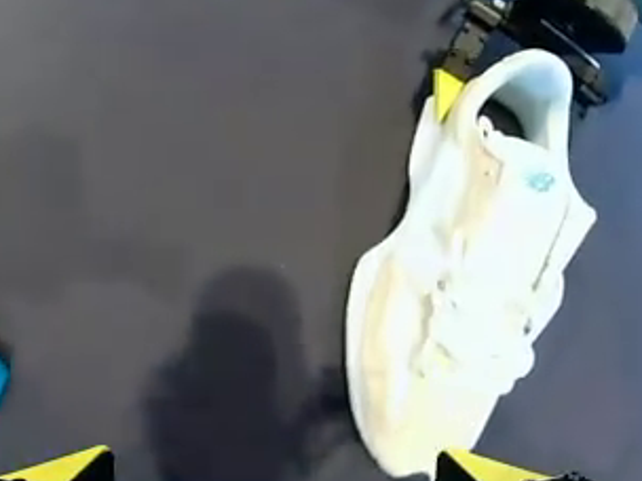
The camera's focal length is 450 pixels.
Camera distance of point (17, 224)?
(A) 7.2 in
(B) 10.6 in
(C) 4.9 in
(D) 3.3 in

(B) 10.6 in

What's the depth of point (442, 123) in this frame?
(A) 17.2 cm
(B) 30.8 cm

(B) 30.8 cm

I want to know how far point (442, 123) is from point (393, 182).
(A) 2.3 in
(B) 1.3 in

(A) 2.3 in

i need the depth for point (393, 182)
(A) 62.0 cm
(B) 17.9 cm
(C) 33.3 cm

(C) 33.3 cm

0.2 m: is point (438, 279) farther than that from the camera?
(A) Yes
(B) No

(A) Yes

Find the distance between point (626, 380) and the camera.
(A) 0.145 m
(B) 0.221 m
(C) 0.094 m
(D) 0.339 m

(D) 0.339 m

